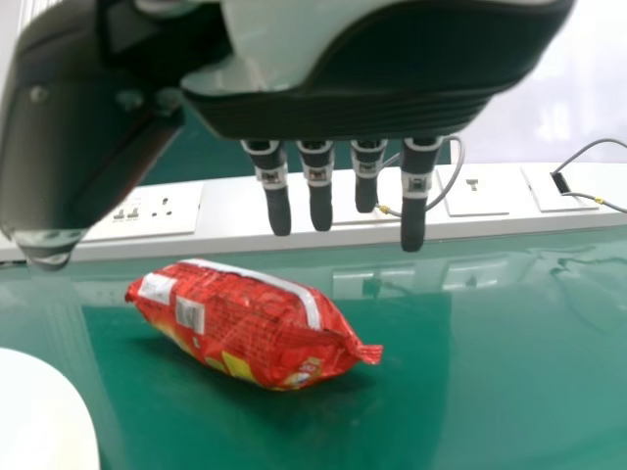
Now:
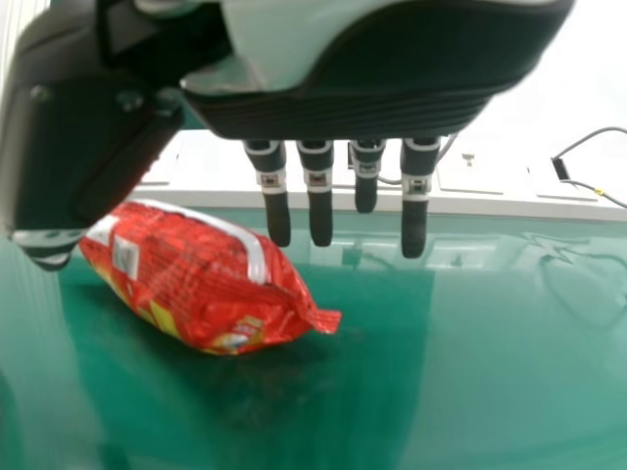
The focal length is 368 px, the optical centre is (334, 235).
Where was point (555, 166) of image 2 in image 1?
[556, 181]
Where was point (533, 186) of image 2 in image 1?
[536, 202]
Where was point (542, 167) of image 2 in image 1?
[542, 183]
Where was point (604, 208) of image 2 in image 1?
[605, 214]
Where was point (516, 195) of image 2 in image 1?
[521, 213]
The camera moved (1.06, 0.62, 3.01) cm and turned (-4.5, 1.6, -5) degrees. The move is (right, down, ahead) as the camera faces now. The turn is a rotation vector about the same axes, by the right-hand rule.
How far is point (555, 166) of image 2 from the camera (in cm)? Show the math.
Same point in image 1: (556, 181)
Lens distortion: too large to triangulate
Depth by eye ≈ 47.9 cm
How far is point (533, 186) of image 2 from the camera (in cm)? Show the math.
Same point in image 1: (536, 202)
Lens distortion: too large to triangulate
Depth by eye ≈ 45.2 cm
